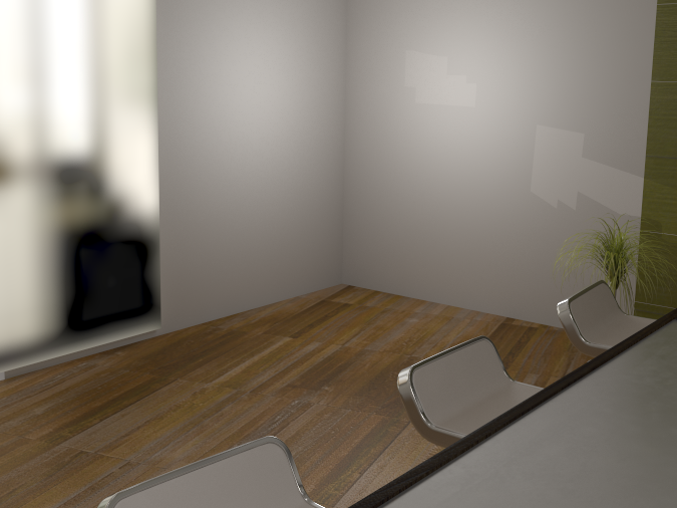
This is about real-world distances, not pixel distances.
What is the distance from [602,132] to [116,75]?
2.73 metres

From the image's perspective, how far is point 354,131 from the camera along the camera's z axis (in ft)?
20.3

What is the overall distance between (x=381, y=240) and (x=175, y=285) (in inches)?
63.9

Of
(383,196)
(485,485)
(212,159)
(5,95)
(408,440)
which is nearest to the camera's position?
(485,485)

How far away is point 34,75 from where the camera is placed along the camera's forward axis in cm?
426

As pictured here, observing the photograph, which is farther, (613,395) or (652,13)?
(652,13)

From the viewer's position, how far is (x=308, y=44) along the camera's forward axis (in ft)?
19.1

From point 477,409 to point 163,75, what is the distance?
3.36 meters

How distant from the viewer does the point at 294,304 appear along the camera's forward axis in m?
5.87

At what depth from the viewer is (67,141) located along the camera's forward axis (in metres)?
4.45

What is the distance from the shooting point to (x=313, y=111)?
5.95 m

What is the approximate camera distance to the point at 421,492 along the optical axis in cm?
86

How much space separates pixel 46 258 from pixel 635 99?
3282mm

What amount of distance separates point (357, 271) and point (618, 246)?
2.64m

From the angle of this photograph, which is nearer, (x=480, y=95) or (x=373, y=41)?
(x=480, y=95)

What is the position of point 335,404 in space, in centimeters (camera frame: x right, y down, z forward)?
(-1, 69, 415)

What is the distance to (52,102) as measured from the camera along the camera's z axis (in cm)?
436

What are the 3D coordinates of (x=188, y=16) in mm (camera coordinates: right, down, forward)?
(-849, -1338, 4977)

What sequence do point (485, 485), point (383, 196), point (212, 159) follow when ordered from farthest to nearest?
point (383, 196) → point (212, 159) → point (485, 485)

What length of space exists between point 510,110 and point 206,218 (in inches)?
77.4

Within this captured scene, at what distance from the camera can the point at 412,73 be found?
19.1 feet

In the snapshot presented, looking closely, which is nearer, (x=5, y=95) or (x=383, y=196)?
(x=5, y=95)

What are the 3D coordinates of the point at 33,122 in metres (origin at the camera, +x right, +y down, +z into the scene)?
(-1.47, -0.63, 4.29)
